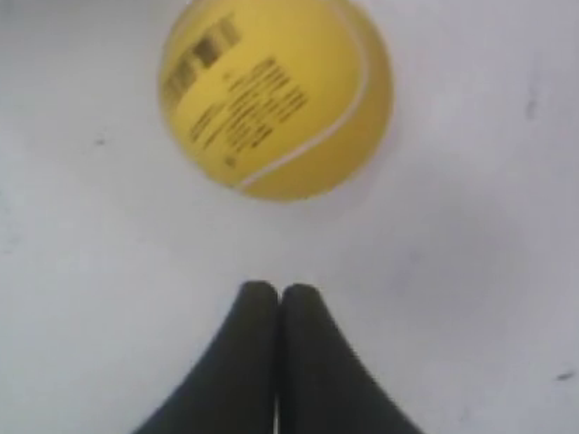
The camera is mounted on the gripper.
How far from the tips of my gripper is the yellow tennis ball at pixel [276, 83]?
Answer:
about 58 mm
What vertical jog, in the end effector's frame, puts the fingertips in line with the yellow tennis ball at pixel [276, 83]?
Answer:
33 mm up
